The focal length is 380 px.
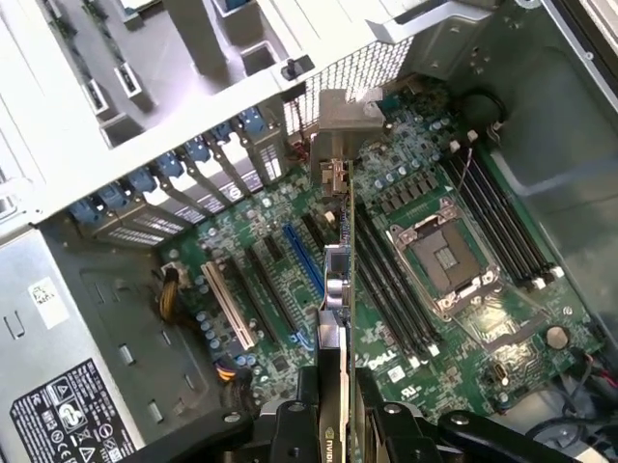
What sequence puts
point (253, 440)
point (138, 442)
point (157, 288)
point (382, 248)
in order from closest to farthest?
point (253, 440) < point (138, 442) < point (157, 288) < point (382, 248)

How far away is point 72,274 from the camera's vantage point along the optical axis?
0.22 metres

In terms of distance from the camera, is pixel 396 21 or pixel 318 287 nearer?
pixel 396 21

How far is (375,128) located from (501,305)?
11.31 inches

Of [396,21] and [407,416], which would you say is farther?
[396,21]

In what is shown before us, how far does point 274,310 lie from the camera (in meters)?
0.35

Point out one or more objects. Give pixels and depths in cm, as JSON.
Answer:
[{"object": "gpu", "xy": [338, 290], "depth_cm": 14.2}, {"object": "processor socket", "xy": [445, 260], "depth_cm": 35.5}]

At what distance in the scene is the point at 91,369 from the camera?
202 mm

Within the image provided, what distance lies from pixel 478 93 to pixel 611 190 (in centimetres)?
13.3

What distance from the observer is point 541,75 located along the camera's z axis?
270 millimetres

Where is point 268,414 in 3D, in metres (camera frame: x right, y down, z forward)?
(-0.011, 0.048, 0.102)

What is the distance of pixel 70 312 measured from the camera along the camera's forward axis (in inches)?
8.12

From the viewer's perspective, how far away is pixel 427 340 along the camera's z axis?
34.0 cm

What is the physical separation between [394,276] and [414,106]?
0.17m

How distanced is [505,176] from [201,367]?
13.04 inches

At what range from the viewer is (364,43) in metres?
0.22

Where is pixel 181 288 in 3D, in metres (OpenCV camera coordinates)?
(-0.118, 0.049, 0.352)

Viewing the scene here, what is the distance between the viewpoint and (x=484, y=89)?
33.1cm
